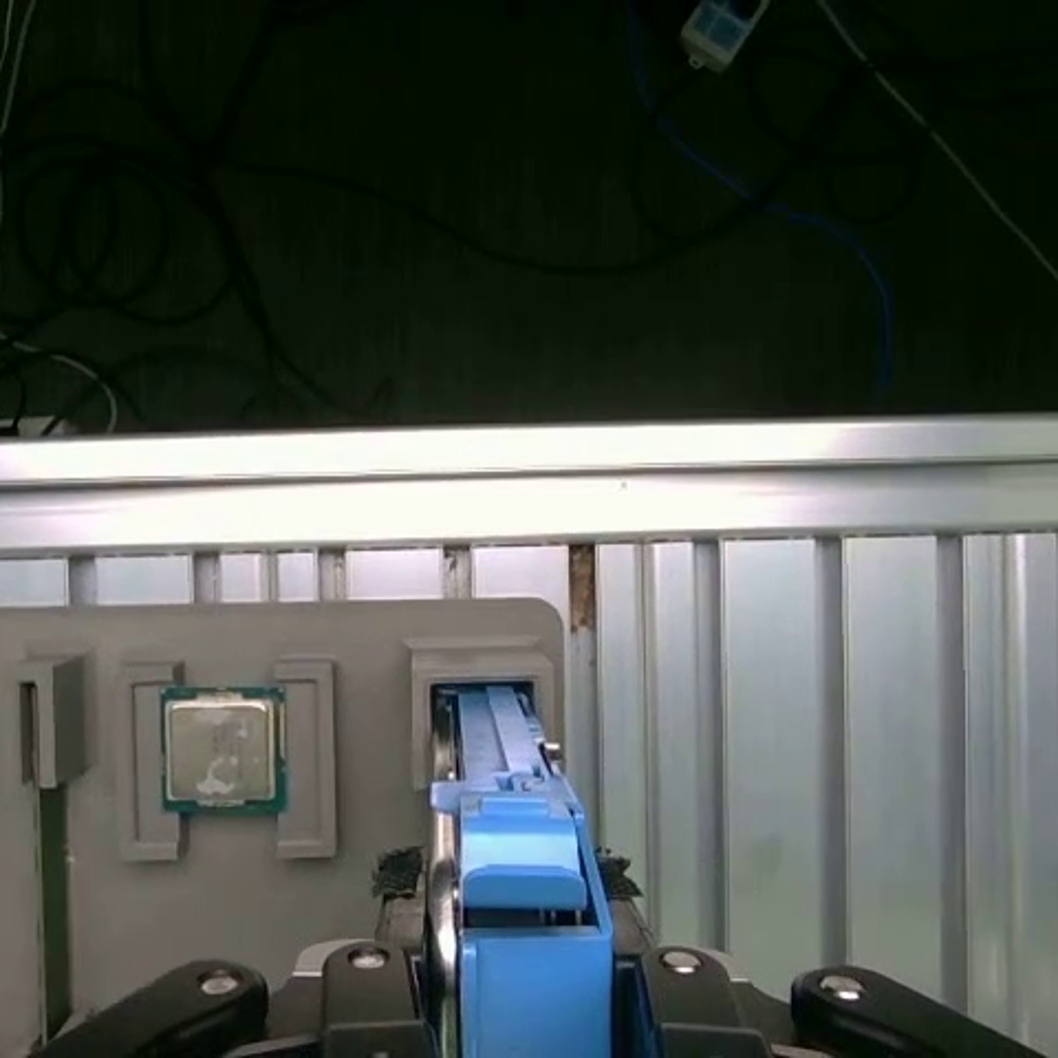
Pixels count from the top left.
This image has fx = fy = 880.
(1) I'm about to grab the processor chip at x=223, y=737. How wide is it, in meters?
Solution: about 0.03m
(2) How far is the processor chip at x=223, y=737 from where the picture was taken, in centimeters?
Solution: about 26cm
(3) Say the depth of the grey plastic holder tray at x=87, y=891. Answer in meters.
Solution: about 0.27m
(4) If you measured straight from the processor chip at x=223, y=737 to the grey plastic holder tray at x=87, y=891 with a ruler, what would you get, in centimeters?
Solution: about 7cm
